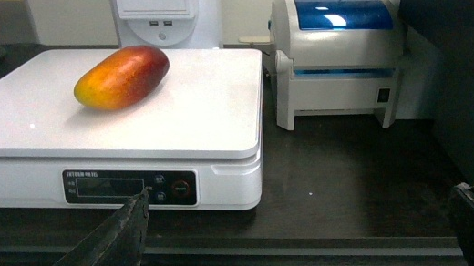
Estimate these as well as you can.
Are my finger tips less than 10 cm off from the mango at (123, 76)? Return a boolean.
false
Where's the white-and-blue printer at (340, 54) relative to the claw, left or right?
The white-and-blue printer at (340, 54)? right.
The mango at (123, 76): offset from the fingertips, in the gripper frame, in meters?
The gripper should go 0.158 m left, 0.086 m down and 0.285 m forward.
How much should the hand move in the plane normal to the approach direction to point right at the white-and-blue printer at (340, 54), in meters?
Shift 0.093 m right and 0.096 m down.
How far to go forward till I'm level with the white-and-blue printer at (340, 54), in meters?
Around 0.388 m to go.
